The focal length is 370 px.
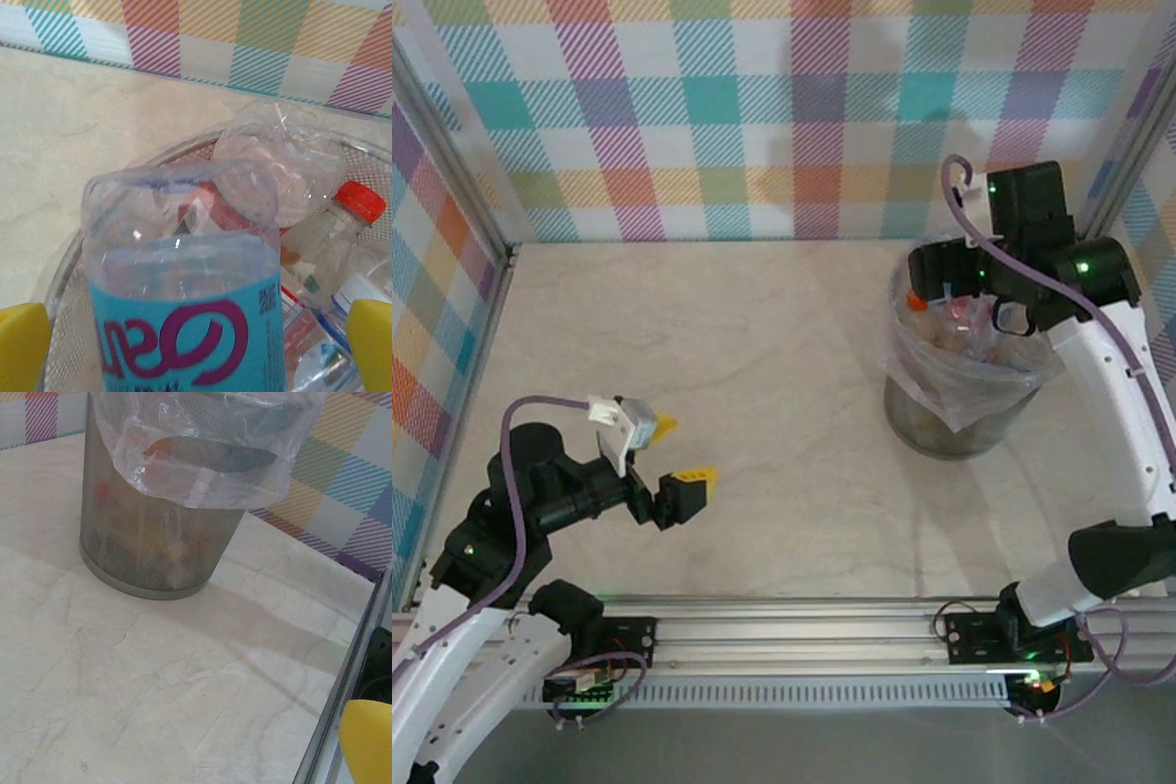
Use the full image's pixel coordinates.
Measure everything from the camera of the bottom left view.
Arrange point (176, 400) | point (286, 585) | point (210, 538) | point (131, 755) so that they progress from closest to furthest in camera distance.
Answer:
point (176, 400)
point (131, 755)
point (210, 538)
point (286, 585)

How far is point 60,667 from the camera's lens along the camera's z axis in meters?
0.388

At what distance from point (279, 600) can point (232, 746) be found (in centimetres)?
26.7

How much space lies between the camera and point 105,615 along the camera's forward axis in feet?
1.517

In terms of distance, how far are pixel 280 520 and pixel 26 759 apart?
69.9 cm

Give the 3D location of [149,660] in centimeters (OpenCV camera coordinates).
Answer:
(-5.5, 8.6, 43.3)

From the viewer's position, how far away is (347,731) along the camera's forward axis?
0.318 ft

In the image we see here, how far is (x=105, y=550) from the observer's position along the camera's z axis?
47.3 centimetres

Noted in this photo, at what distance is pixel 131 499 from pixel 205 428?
0.120 metres

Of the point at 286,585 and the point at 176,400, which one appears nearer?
the point at 176,400

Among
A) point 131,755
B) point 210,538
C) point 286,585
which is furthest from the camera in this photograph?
point 286,585

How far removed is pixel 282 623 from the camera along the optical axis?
559mm

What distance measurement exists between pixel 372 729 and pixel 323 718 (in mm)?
405

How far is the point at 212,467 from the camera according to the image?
0.360 metres

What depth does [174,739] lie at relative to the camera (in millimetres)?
374

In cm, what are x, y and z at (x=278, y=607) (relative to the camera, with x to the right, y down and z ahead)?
(12.4, 2.9, 58.3)

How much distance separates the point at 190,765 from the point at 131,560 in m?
0.243

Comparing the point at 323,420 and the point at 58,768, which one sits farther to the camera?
the point at 323,420

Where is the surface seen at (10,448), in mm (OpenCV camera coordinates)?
(-383, -291, 719)

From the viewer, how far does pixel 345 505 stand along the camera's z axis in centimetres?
76.8

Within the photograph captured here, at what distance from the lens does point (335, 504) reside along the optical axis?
77.5 centimetres

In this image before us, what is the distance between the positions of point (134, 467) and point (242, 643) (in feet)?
0.886

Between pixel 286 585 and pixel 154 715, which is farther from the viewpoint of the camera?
pixel 286 585
